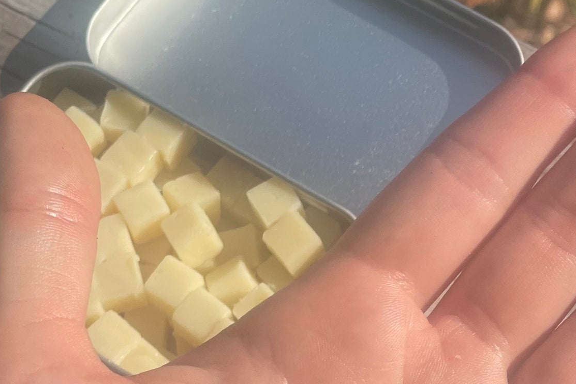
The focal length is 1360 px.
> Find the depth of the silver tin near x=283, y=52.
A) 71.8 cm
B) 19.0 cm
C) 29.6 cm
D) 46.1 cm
C) 29.6 cm
